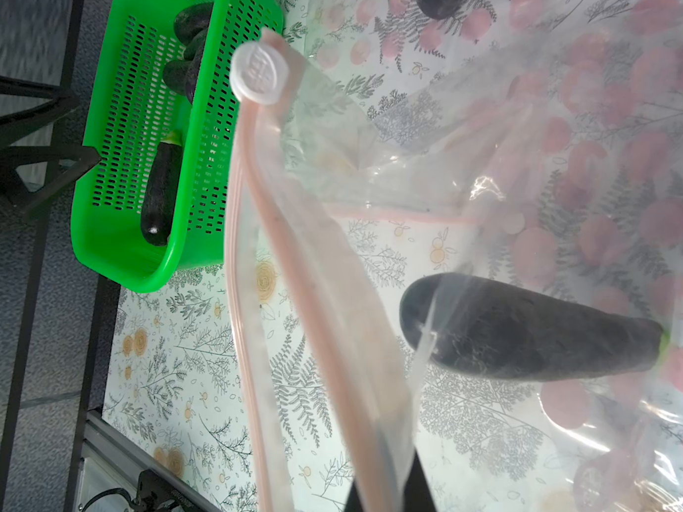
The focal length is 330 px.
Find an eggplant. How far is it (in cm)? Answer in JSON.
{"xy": [167, 162], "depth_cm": 46.0}
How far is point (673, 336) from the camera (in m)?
0.20
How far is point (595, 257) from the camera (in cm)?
22.1
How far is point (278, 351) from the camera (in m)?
0.35
